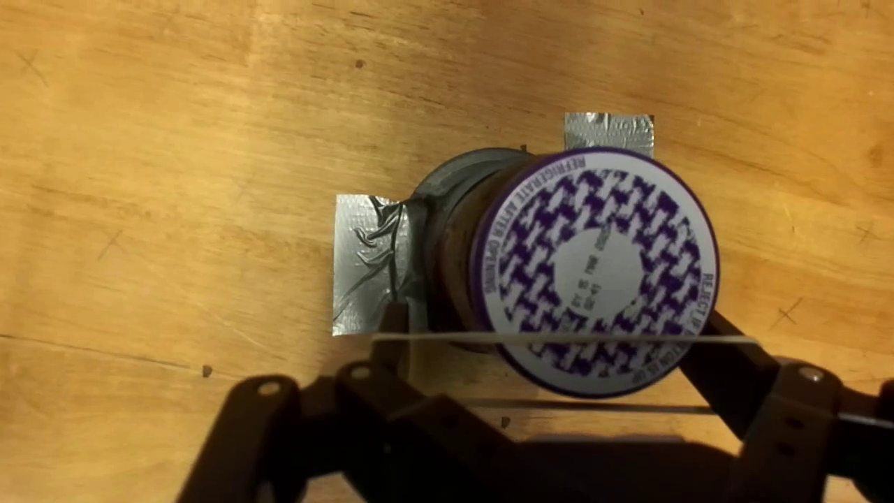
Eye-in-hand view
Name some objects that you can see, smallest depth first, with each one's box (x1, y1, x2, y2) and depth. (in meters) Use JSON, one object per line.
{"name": "dark gray round holder", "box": [410, 147, 532, 331], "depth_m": 0.250}
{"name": "silver duct tape piece", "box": [332, 195, 427, 335], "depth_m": 0.256}
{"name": "silver duct tape piece", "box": [564, 112, 654, 158], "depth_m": 0.268}

